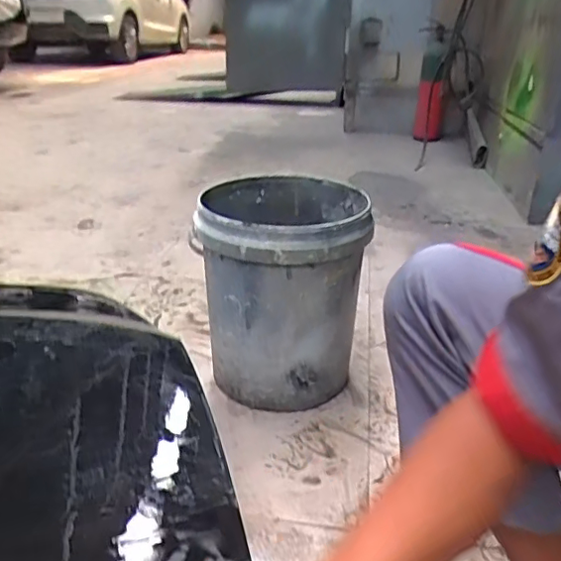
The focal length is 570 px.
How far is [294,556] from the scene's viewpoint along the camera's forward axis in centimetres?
77.4

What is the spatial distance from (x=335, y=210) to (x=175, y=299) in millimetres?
560

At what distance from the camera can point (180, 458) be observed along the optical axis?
1.892ft

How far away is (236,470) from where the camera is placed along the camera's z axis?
0.901 metres

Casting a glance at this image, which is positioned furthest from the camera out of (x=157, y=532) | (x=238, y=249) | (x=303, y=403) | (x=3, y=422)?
(x=303, y=403)

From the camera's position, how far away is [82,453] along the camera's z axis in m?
0.564

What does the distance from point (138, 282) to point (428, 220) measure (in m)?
1.096

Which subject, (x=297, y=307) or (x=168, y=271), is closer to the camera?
(x=297, y=307)

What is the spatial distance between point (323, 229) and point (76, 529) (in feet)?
1.843

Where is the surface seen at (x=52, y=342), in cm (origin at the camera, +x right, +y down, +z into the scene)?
(-30.8, 8.3, 76.5)

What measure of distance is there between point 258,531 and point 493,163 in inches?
83.50

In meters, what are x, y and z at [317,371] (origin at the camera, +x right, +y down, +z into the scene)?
(0.067, 0.163, 1.019)

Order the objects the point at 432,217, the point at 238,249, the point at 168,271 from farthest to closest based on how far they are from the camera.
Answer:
the point at 432,217
the point at 168,271
the point at 238,249

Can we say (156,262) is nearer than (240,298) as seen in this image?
No

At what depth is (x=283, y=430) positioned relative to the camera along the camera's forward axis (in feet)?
3.307

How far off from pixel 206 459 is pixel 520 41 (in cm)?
231.1

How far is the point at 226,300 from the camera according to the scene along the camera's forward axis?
996 millimetres

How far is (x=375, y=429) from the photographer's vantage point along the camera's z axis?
3.314ft

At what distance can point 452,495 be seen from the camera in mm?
382

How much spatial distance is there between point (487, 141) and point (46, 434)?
2568 millimetres

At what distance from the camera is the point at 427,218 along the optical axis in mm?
2096

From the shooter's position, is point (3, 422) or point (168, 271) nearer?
point (3, 422)

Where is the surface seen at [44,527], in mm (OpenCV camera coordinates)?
(-198, 207, 476)
